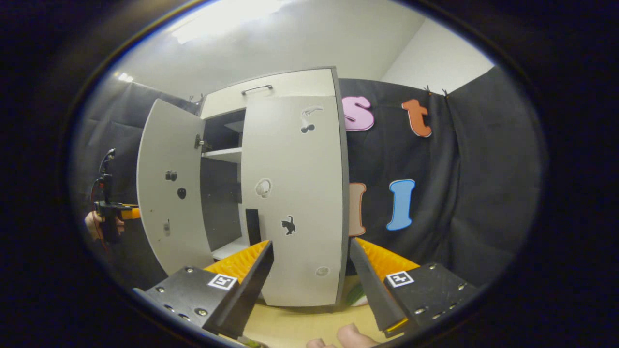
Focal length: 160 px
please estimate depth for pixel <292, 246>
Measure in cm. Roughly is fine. 39 centimeters
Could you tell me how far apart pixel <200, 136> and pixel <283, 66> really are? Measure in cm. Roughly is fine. 202 centimeters
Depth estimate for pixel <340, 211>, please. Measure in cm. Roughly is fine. 38 centimeters
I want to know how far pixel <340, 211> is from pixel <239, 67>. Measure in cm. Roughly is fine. 236 centimeters
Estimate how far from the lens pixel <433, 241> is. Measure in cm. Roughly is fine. 69 centimeters
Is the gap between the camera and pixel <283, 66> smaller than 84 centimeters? no
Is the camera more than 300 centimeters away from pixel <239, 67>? no
